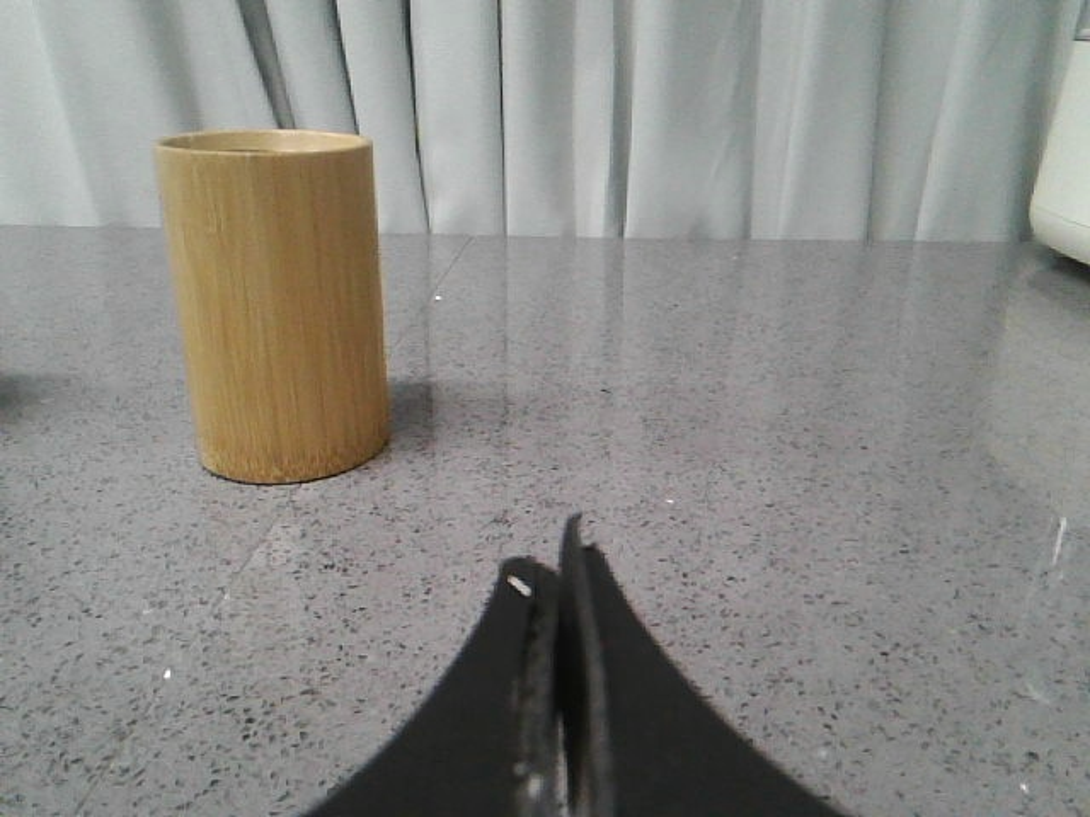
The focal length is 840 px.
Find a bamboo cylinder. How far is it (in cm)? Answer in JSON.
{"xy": [271, 303], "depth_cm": 31.1}
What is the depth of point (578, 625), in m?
0.092
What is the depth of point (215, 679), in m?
0.238
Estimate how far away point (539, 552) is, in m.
0.295
